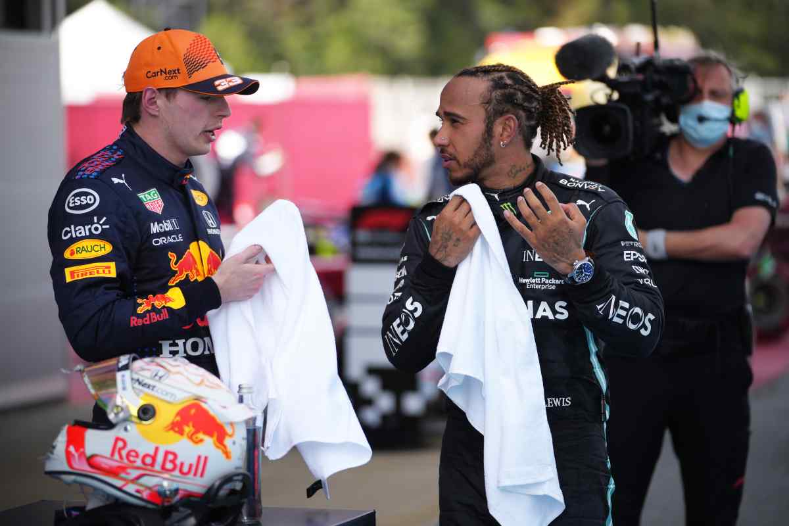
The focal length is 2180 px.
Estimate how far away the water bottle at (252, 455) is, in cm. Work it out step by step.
Opposite edges: (249, 385), (252, 525)
Physical size ≈ 33.9 cm
Size in pixels = √((252 − 249)² + (525 − 385)²) = 140 px
Depth = focal length × physical size / size in pixels = 2180 × 33.9 / 140 = 527.9 cm
